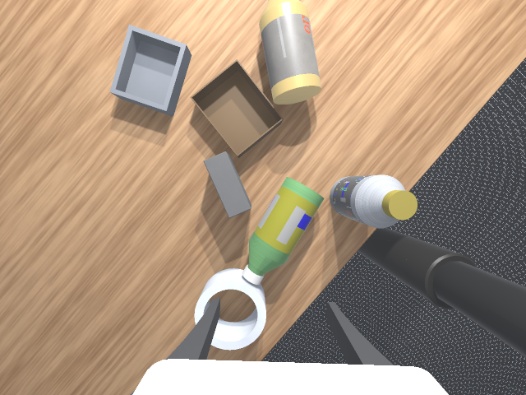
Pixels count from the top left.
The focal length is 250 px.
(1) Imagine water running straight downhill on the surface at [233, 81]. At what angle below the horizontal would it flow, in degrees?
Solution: About 1 degree.
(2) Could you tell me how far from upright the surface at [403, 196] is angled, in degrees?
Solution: About 90 degrees.
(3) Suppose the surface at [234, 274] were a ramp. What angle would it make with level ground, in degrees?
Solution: About 90 degrees.
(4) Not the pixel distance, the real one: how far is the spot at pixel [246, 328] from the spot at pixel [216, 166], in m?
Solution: About 0.242 metres.
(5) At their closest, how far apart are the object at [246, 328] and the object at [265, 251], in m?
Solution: About 0.004 metres.
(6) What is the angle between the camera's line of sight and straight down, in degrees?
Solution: About 4 degrees.
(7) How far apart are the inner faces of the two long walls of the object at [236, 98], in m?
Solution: About 0.080 metres.
